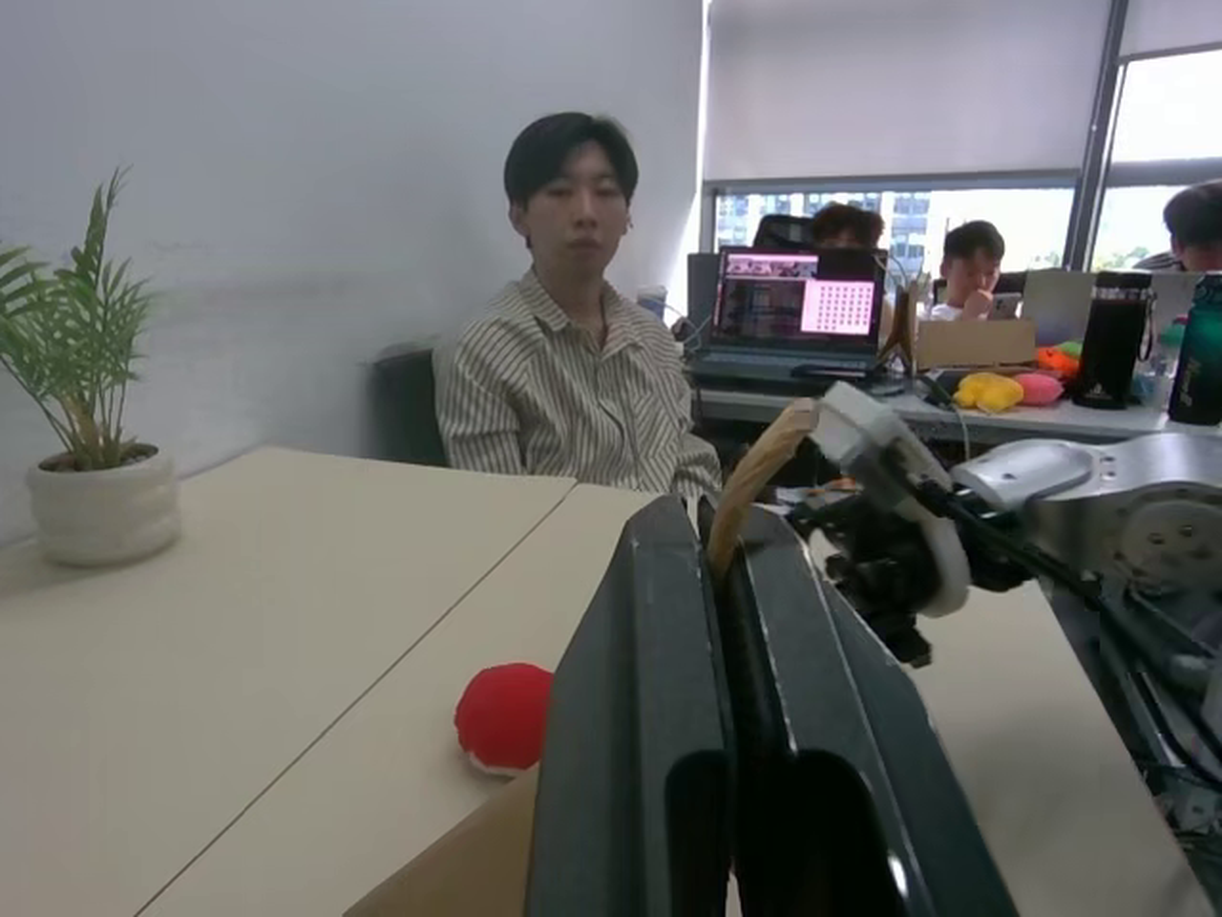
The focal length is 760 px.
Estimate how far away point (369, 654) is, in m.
0.506
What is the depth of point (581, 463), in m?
1.078
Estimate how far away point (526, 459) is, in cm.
107.1
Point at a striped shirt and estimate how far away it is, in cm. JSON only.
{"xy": [564, 392], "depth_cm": 105.2}
